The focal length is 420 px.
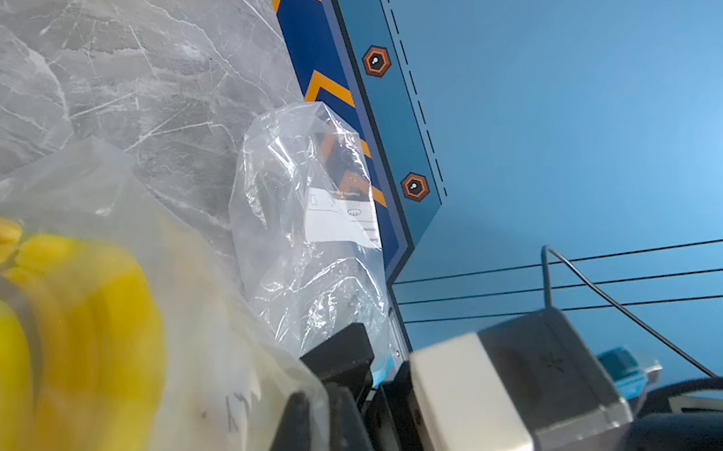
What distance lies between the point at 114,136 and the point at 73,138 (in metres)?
0.035

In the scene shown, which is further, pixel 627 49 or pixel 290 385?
pixel 627 49

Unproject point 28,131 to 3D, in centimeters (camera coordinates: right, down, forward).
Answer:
(-23.4, -6.2, 27.3)

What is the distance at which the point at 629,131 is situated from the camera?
567 mm

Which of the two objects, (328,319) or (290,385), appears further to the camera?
(328,319)

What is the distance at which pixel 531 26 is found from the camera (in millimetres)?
557

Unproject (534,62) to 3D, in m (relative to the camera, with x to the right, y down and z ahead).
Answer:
(0.228, -0.208, 0.572)

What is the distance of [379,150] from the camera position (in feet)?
2.267

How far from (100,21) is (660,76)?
0.620 metres

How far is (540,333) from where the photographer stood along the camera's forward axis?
0.441 feet

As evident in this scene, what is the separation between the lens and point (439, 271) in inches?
28.84

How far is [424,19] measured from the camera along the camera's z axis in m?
0.597

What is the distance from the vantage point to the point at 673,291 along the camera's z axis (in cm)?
61.9

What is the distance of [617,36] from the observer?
1.744ft

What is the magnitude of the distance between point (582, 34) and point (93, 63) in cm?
55.7

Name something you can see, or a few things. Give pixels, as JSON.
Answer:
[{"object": "yellow banana", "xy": [110, 327]}]

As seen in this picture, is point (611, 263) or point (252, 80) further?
point (611, 263)

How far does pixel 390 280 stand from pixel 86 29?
0.582 meters
